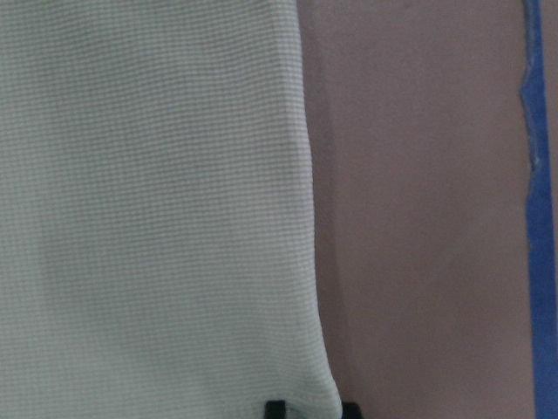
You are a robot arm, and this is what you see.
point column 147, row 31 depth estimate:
143 mm
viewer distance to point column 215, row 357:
146 mm
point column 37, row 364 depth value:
146 mm
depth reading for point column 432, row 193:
150 mm
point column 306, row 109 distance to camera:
149 mm
